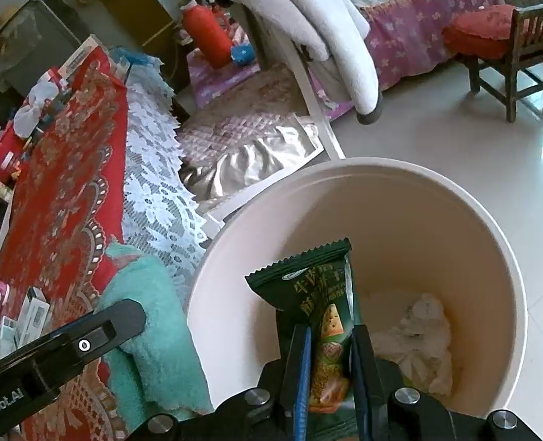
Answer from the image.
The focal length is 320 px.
How far away from the viewer does the cream bin near [501, 250] sit? -> 16.0 cm
Give an estimate of the distance between the cream bin near [501, 250] and the green snack wrapper near [321, 301]. -> 13.0 cm
How far back from the green snack wrapper near [321, 301] is the surface at [135, 115] along the optical axis? -> 49.8 cm
Camera-to-surface at [513, 43] range? -> 66.4 cm
How far into the scene is the surface at [147, 166], counting from the camera? -> 53.1 cm
Range to the surface at [338, 132]? -> 129.7 cm
